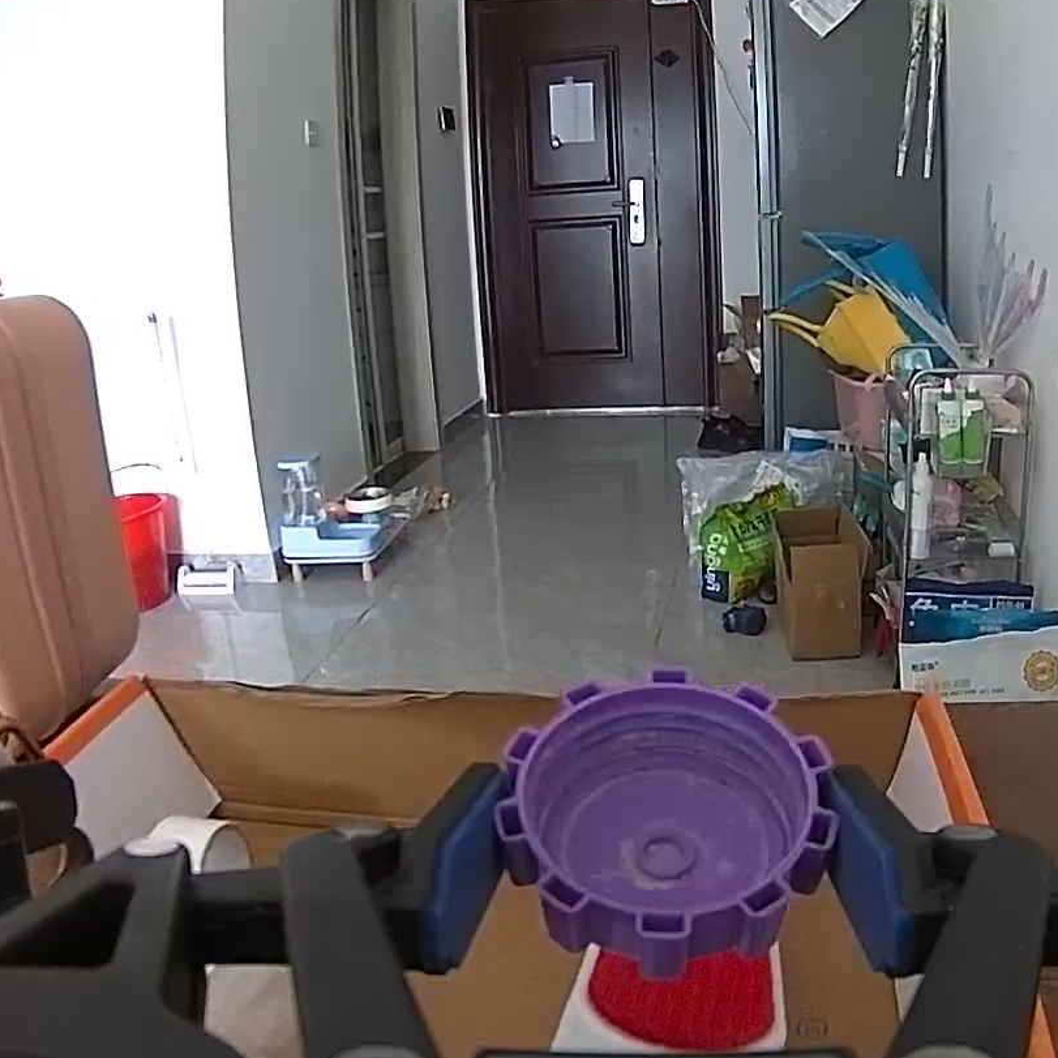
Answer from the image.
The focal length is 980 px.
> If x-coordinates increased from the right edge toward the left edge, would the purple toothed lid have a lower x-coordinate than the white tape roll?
yes
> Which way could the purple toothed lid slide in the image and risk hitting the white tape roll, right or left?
left
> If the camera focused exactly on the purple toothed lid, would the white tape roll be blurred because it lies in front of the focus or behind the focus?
behind the focus
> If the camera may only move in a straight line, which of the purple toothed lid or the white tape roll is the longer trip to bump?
the white tape roll
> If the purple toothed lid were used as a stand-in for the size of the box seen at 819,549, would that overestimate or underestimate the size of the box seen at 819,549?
underestimate
